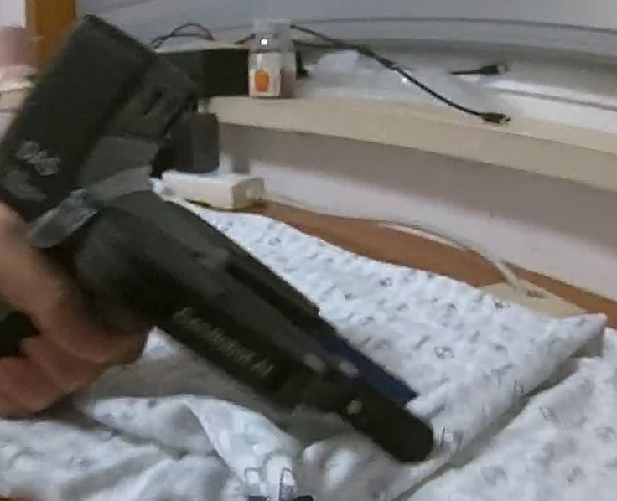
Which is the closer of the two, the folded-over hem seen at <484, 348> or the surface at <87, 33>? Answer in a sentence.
Looking at the folded-over hem seen at <484, 348> and the surface at <87, 33>, what sits nearer the lens is the surface at <87, 33>.
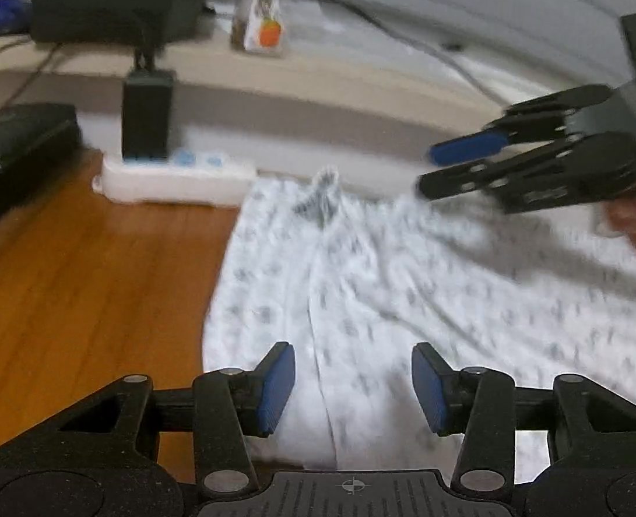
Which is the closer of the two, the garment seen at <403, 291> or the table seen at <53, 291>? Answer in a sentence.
Looking at the garment seen at <403, 291> and the table seen at <53, 291>, what sits nearer the lens is the table.
